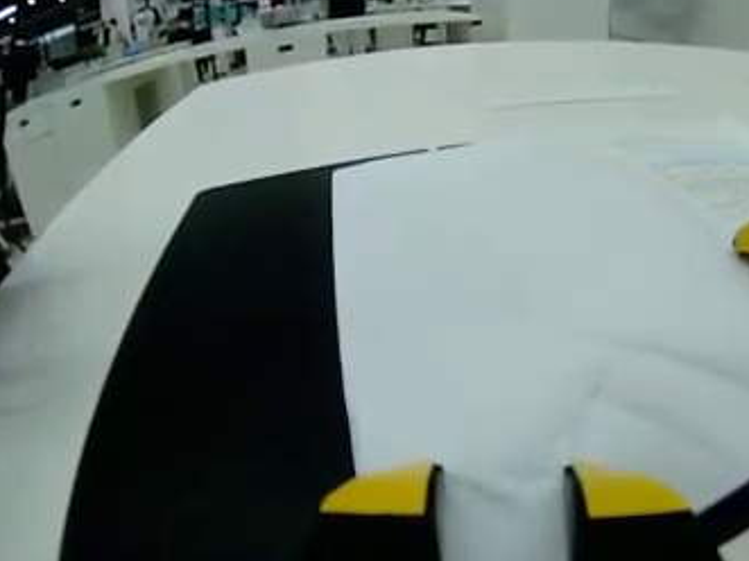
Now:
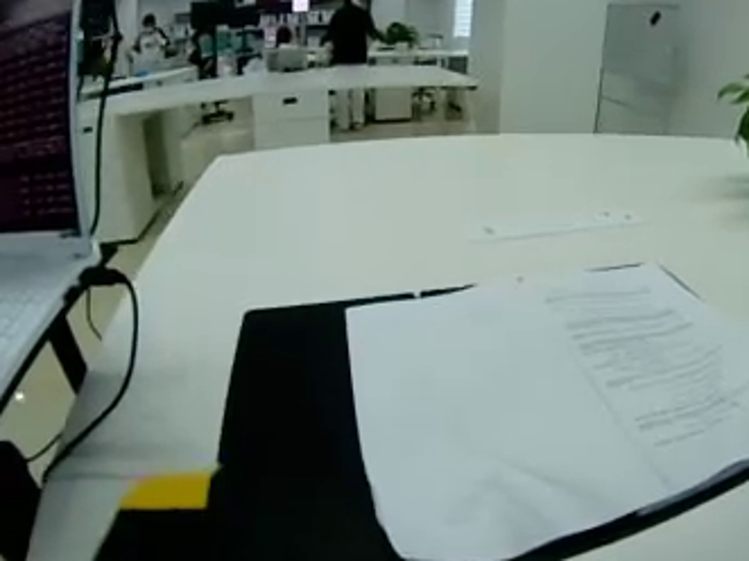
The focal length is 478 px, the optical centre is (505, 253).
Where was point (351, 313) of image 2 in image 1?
[340, 174]
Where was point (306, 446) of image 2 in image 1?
[249, 340]
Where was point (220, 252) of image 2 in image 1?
[186, 148]
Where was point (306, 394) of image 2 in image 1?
[263, 268]
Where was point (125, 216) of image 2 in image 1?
hidden
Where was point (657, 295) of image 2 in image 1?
[748, 144]
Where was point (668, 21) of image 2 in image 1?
out of view
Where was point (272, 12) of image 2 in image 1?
out of view
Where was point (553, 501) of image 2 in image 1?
[715, 396]
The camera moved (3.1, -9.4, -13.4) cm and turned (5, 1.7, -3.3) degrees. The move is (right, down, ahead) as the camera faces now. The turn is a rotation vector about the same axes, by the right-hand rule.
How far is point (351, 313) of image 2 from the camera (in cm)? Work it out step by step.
Same point in image 1: (340, 174)
Lens distortion: too large to triangulate
Depth ≈ 45.3 cm
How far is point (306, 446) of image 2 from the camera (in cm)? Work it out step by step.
Same point in image 1: (249, 340)
Lens distortion: too large to triangulate
Depth ≈ 29.9 cm
